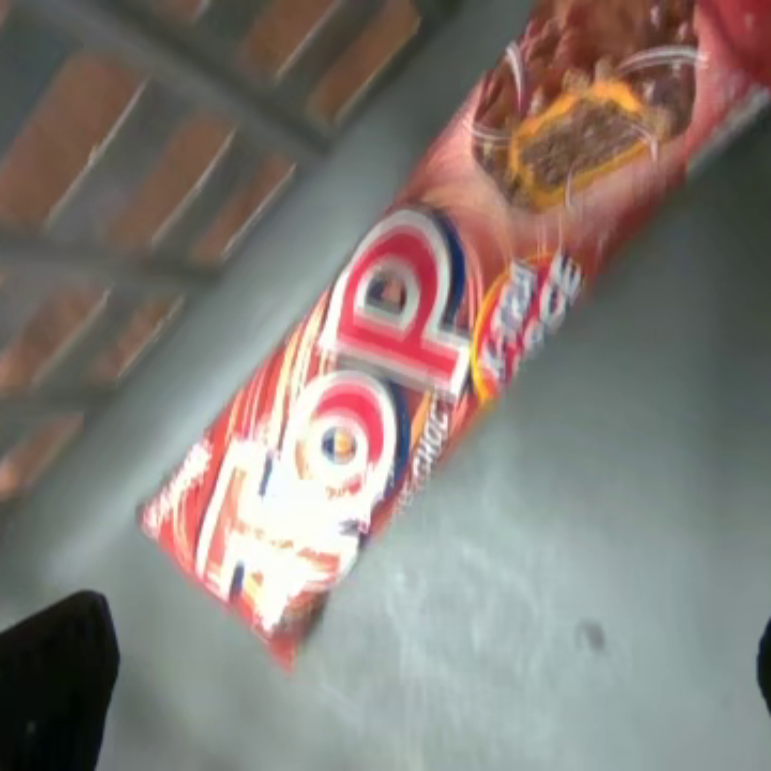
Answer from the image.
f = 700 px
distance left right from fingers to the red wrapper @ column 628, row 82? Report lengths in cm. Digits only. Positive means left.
-3.7
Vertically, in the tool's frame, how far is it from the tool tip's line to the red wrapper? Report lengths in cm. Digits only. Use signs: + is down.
-6.6
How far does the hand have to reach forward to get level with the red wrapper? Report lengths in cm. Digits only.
6.7
